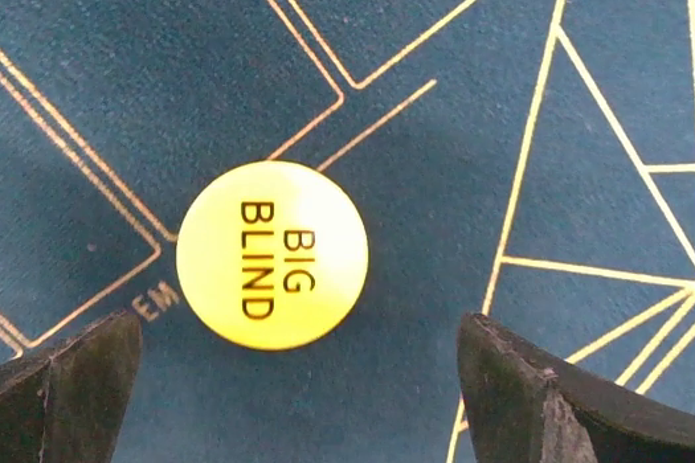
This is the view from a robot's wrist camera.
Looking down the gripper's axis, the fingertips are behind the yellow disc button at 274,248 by 1.7 centimeters.
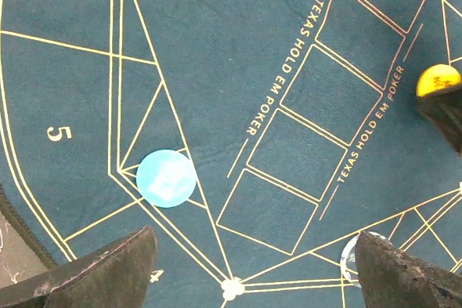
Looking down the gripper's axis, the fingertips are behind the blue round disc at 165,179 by 11.2 centimeters.
